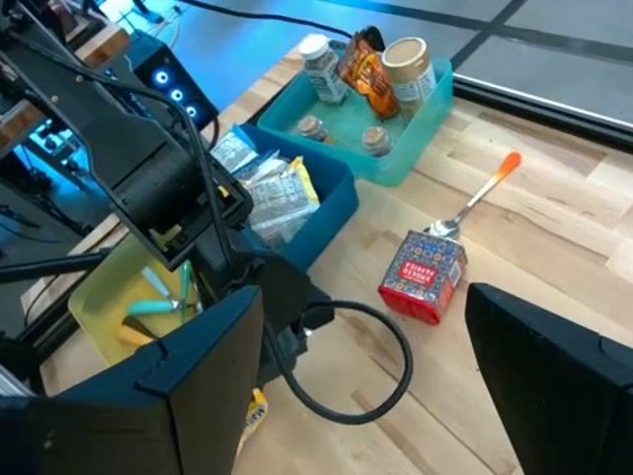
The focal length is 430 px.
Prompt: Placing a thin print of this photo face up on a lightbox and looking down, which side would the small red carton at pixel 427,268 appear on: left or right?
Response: right

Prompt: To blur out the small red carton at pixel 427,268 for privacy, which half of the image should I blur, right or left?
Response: right

